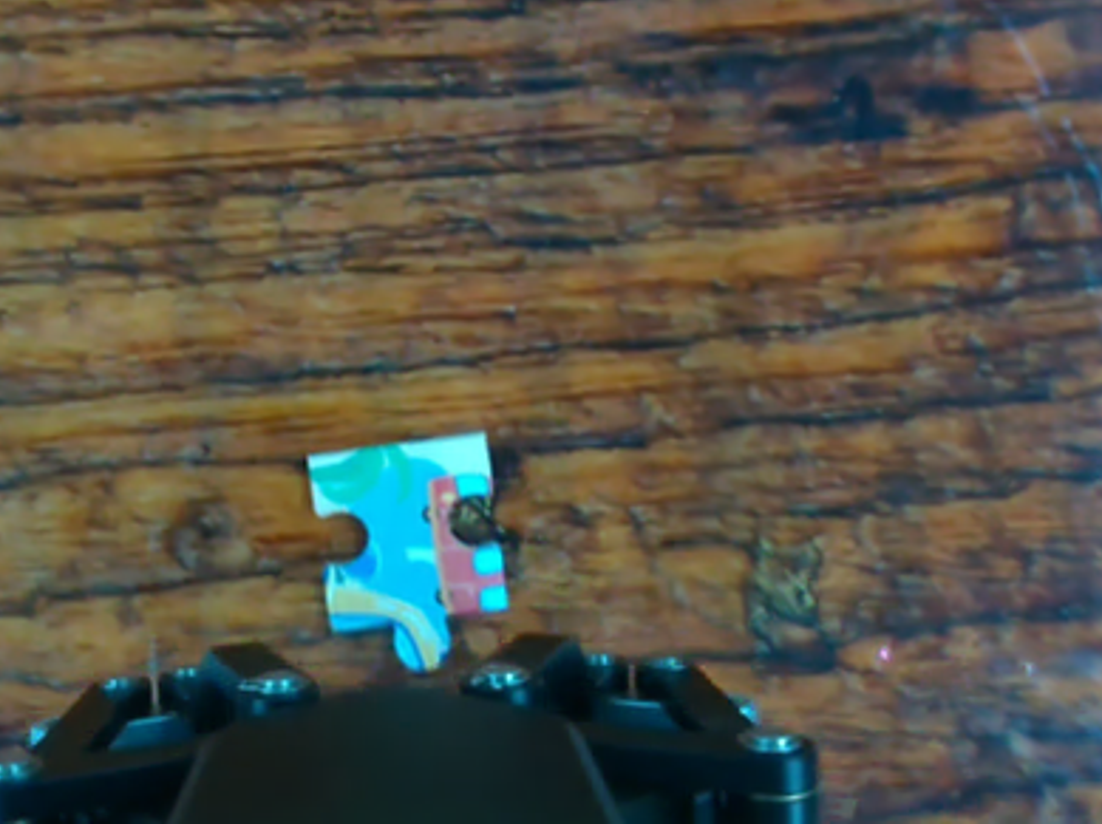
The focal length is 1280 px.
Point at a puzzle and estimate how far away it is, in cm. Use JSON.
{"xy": [417, 485], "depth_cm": 29.3}
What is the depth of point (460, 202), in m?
0.292
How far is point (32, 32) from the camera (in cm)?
28.8
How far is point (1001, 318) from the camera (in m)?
0.296
